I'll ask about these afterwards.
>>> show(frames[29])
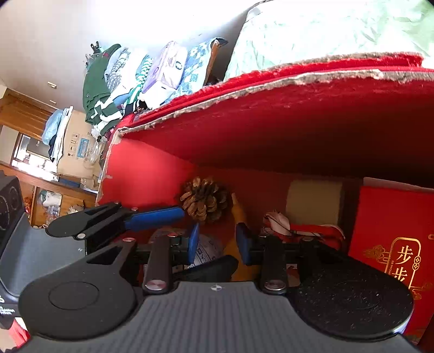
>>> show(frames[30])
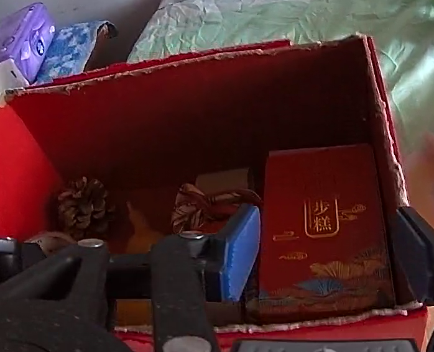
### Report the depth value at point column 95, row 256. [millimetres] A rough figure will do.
Around 93 mm.

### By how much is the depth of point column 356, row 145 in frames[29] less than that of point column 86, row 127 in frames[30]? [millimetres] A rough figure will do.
290 mm.

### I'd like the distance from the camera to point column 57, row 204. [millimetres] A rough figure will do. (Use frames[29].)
Around 1686 mm.

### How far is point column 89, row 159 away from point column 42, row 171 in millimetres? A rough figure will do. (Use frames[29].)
Around 2505 mm.

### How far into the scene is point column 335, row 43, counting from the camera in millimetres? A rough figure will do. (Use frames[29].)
Around 195 mm.

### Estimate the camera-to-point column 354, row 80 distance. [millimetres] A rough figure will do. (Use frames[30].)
Around 318 mm.

